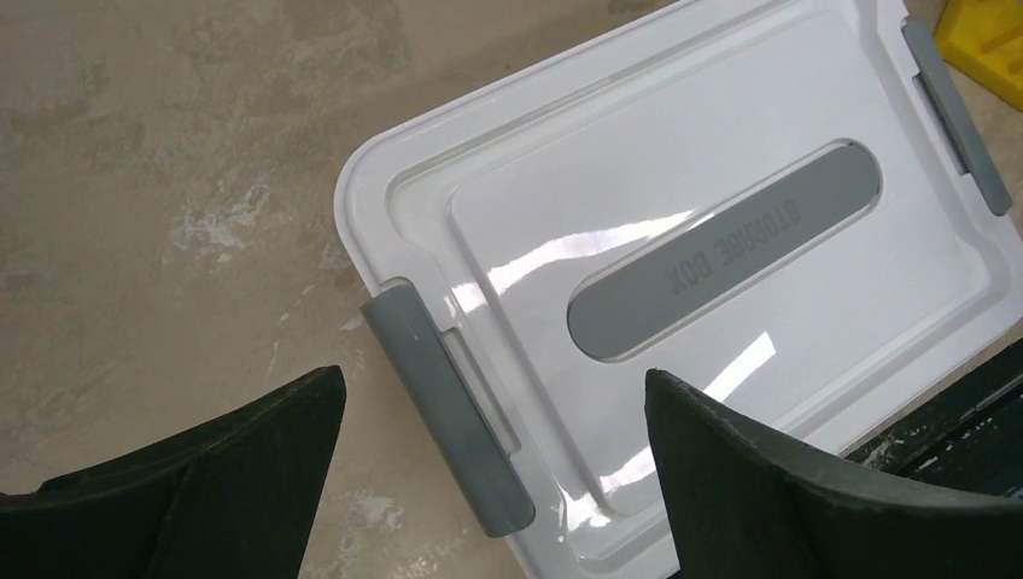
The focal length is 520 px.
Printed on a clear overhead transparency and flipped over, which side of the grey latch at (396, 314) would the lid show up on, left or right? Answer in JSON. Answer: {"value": "left"}
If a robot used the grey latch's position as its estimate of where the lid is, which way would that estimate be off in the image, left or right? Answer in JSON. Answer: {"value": "left"}
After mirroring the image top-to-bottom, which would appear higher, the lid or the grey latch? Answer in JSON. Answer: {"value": "the grey latch"}
